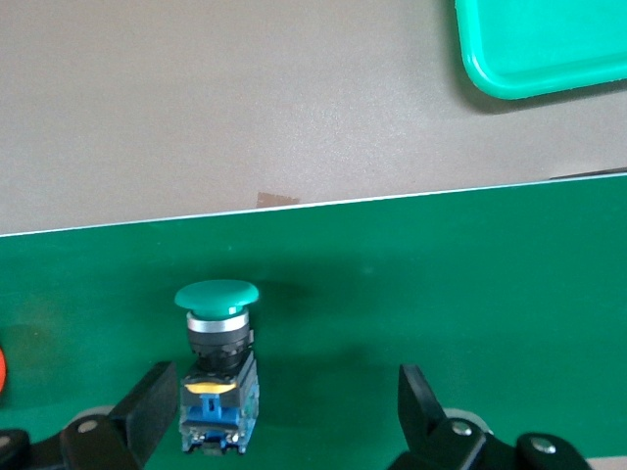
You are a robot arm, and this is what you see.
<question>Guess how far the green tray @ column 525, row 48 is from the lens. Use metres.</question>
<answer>Approximately 0.248 m.</answer>
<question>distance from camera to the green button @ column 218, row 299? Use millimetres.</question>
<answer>Approximately 172 mm.</answer>
